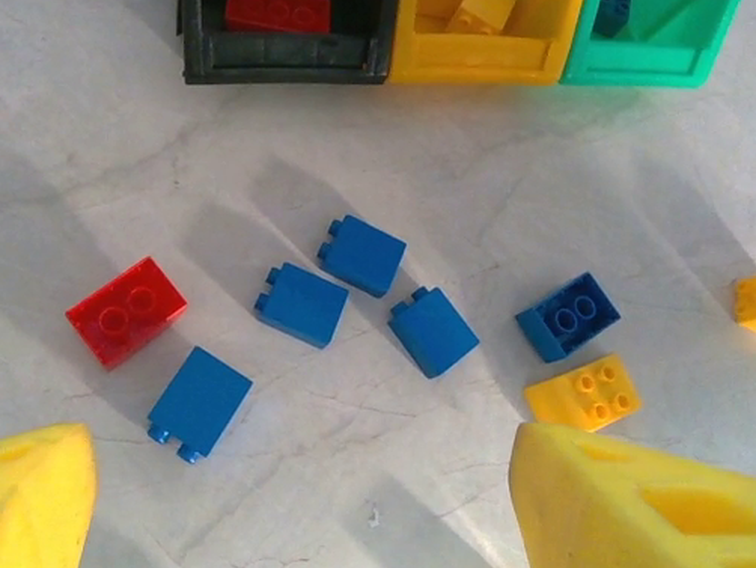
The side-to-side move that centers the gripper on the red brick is 8.1 centimetres to the left.
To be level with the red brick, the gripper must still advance 16.7 centimetres.
